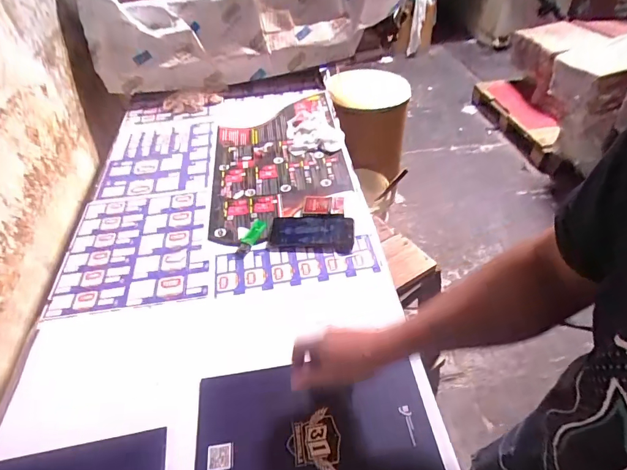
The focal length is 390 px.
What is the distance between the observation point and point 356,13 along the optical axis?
116.3 cm

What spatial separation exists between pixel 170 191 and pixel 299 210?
0.307 m

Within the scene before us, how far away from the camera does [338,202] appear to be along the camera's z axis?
0.784 metres

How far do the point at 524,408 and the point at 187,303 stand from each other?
1119 mm

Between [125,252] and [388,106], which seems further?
[388,106]

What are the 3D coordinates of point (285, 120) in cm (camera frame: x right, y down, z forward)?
(-7.4, -30.2, 103.1)

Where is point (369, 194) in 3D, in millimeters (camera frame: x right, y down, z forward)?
(244, -177, 1697)

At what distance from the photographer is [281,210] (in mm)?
811

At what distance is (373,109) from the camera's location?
1.548 m

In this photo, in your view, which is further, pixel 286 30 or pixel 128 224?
pixel 286 30

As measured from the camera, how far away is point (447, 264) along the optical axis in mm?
1659

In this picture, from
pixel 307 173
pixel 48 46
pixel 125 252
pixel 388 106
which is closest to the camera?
pixel 125 252

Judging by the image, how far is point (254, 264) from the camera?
717mm

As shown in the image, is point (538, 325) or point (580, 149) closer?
point (538, 325)

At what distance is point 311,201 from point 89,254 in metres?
0.445

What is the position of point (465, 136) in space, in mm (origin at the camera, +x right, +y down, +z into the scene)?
(904, -588, 2313)

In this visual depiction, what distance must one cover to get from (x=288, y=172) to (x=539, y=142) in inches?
67.90

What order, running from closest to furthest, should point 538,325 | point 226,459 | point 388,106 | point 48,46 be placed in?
point 538,325 < point 226,459 < point 48,46 < point 388,106

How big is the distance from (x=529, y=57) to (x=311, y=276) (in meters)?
2.328

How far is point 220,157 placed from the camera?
3.166ft

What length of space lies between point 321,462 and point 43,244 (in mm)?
728

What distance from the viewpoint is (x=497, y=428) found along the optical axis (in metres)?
1.177

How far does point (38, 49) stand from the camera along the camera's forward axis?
0.979 metres
